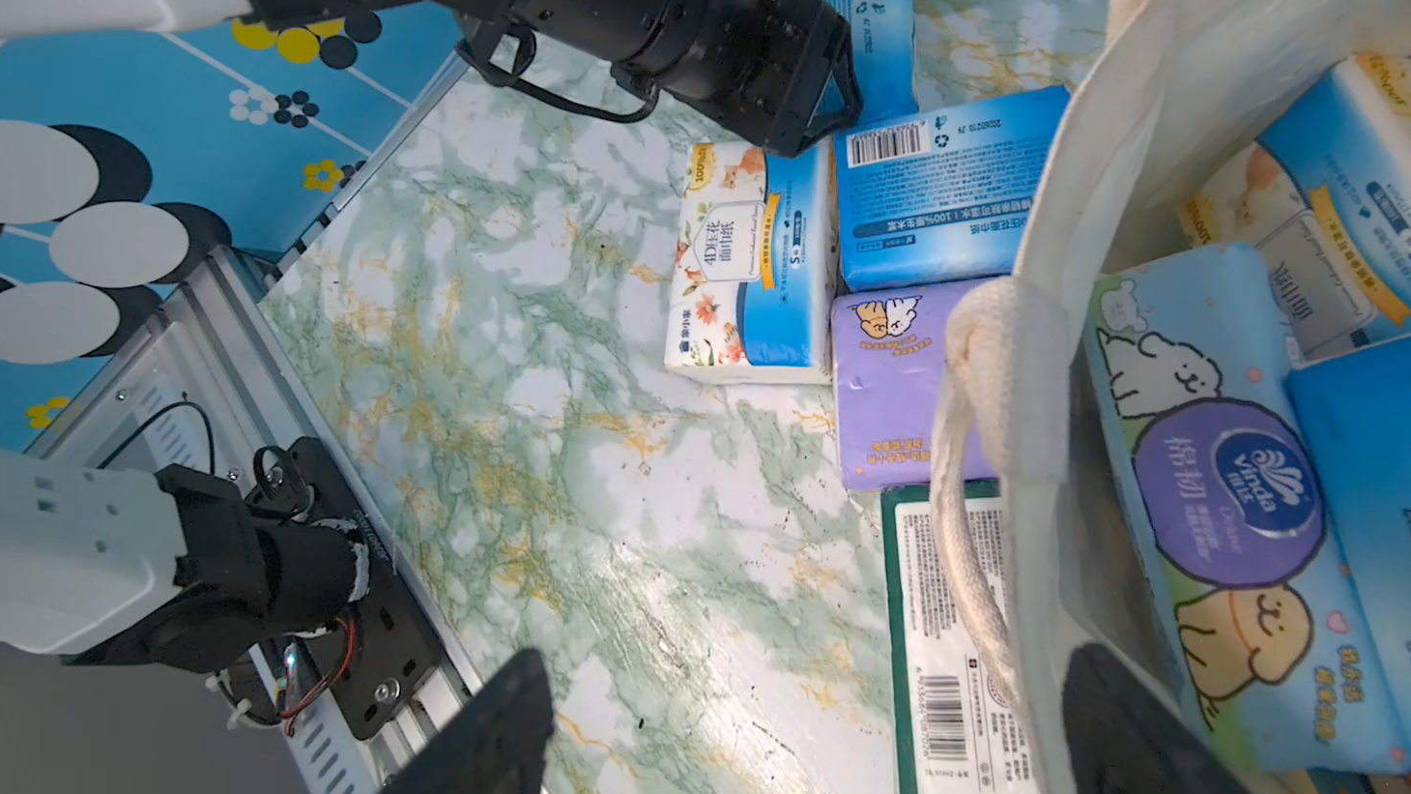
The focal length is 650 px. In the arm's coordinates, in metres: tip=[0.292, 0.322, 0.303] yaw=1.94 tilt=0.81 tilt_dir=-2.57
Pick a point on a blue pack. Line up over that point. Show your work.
Blue pack: at (938, 175)
Spot straight below the gripper: (893, 594)
Offset right in the picture ~ 0.033 m
Offset up in the picture ~ 0.196 m
Picture right, in the arm's axes = (cos(yaw), sin(yaw)) = (cos(1.94), sin(1.94)) = (-0.361, 0.933)
Picture up, in the arm's axes = (-sin(yaw), cos(yaw)) = (-0.933, -0.361)
Move = offset right * picture right + offset up * picture up = 0.033 * (-0.361, 0.933) + 0.196 * (-0.933, -0.361) = (-0.195, -0.040) m
Target = tip + move = (0.292, 0.322) + (-0.195, -0.040) = (0.097, 0.282) m
Distance to move = sqrt((-0.195)**2 + (-0.040)**2) = 0.199 m
Lined up to begin with (within 0.02 m)? 0.199 >= 0.02, so no
